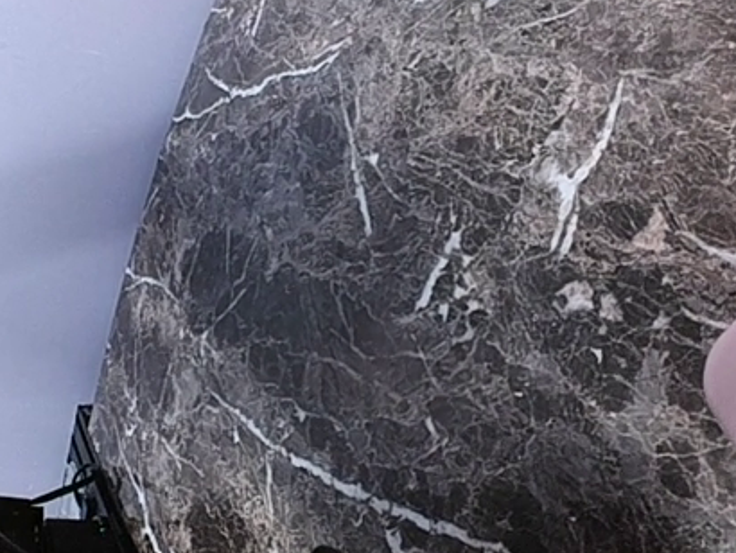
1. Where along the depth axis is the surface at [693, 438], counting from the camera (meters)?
approximately 0.165 m
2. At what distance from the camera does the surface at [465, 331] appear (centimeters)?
approximately 24.6 cm
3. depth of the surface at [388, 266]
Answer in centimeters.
approximately 29.0 cm
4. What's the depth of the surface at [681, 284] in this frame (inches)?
approximately 7.1 in
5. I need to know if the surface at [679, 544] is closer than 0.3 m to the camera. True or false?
true
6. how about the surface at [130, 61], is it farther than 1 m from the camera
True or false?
false
